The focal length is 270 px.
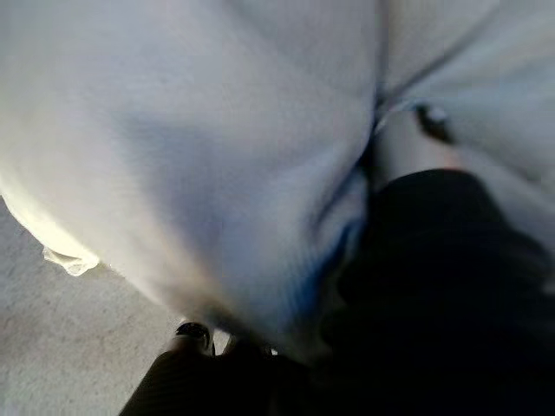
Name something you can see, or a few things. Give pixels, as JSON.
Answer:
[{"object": "cushion", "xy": [174, 130]}]

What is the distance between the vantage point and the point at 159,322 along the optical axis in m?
0.311

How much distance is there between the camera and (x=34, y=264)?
266 millimetres
